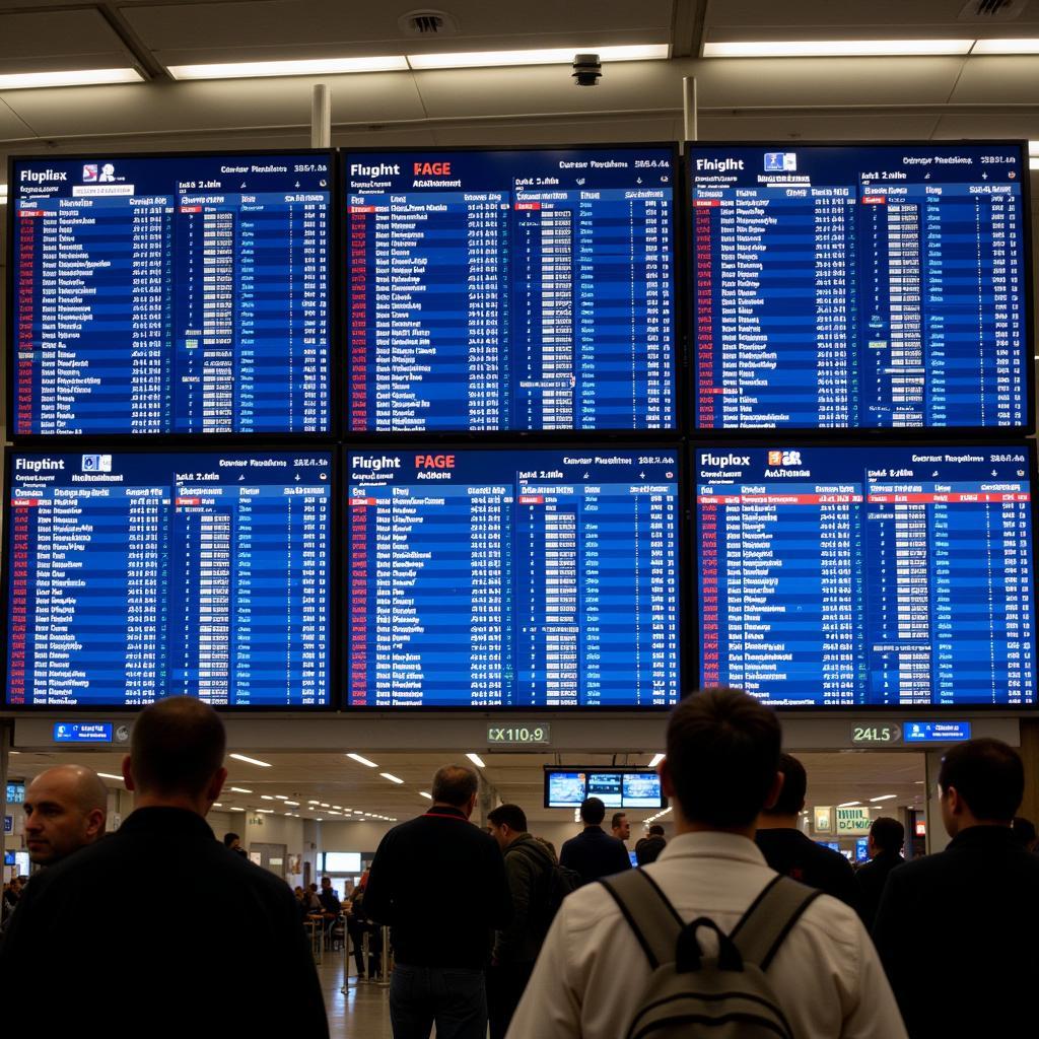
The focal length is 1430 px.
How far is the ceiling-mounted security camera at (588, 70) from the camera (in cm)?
701.6
